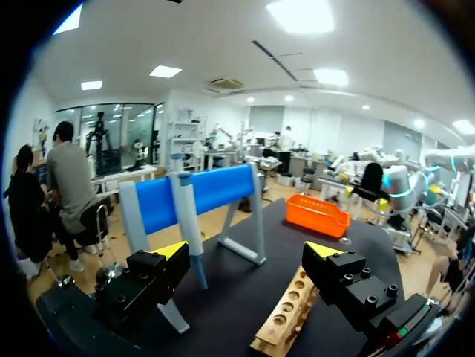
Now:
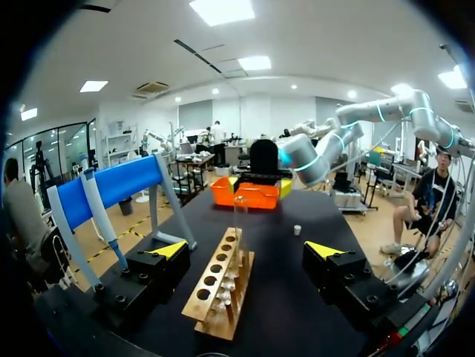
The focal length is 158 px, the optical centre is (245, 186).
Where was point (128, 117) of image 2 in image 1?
[197, 108]
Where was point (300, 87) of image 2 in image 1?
[371, 109]
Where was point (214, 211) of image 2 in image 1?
[283, 227]
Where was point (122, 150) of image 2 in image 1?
[187, 137]
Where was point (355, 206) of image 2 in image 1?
[402, 245]
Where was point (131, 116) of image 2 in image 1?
[201, 107]
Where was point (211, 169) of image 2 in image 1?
[273, 176]
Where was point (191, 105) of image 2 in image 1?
[262, 108]
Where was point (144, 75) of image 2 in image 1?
[218, 70]
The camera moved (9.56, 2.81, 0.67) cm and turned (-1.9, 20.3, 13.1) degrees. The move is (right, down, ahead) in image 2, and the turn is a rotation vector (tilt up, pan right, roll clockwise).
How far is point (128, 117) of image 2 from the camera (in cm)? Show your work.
Same point in image 1: (197, 108)
Lens distortion: too large to triangulate
Depth ≈ 346.0 cm
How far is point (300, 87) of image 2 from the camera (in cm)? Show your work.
Same point in image 1: (371, 109)
Lens distortion: too large to triangulate
Depth ≈ 368.4 cm
